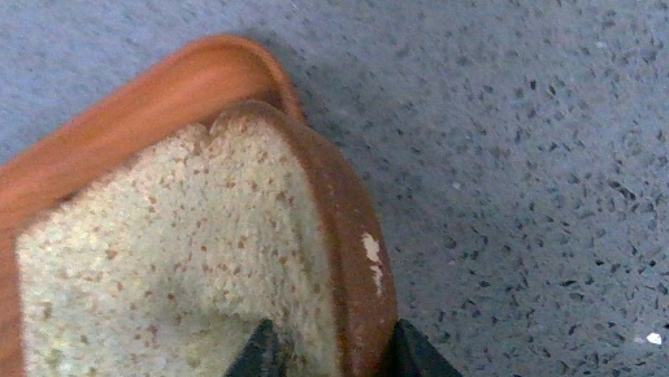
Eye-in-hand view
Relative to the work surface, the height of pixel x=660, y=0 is 0.0 cm.
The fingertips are 3.9 cm off the work surface.
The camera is 13.3 cm above the work surface.
